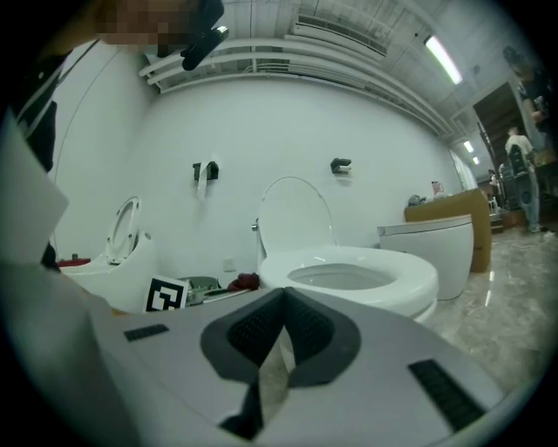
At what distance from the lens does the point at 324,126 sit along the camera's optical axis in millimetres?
1179

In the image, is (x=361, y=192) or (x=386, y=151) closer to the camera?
(x=361, y=192)

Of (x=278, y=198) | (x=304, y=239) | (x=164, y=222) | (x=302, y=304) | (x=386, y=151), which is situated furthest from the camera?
(x=386, y=151)

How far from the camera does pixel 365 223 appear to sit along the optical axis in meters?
1.084

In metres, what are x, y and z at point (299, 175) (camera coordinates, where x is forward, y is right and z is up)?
(1.051, 0.126, 0.390)

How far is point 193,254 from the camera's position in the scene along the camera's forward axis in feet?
2.781

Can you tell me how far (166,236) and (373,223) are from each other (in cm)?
178.4

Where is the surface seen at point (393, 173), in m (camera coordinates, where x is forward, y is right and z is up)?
(1.237, 1.285, 0.576)

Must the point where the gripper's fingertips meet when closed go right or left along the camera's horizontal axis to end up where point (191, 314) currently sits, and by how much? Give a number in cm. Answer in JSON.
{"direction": "left", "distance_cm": 4.2}

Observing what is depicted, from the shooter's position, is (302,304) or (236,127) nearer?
(302,304)

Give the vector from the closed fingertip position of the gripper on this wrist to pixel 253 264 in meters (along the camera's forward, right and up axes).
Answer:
(0.794, -0.213, -0.244)

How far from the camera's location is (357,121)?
128.0cm

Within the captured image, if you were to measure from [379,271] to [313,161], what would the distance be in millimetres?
1062

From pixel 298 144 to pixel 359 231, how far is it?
951 millimetres

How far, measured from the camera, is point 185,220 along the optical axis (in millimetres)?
871

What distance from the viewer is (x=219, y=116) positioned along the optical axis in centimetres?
103.9

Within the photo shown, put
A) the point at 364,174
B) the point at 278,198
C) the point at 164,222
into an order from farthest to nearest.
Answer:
the point at 364,174, the point at 164,222, the point at 278,198

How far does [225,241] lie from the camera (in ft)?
2.938

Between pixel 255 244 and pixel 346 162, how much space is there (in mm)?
1023

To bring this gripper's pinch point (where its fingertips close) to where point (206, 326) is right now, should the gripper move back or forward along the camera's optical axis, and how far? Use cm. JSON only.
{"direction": "back", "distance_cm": 6.0}

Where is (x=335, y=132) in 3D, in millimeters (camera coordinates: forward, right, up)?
(1186, 538, 951)

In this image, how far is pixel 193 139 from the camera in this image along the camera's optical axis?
97.0 centimetres

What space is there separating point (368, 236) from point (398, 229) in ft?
1.103

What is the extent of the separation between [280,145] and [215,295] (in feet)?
3.879

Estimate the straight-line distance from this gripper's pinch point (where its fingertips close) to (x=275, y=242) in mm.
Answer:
465

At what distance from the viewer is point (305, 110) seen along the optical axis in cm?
118.3

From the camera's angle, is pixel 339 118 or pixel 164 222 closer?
pixel 164 222
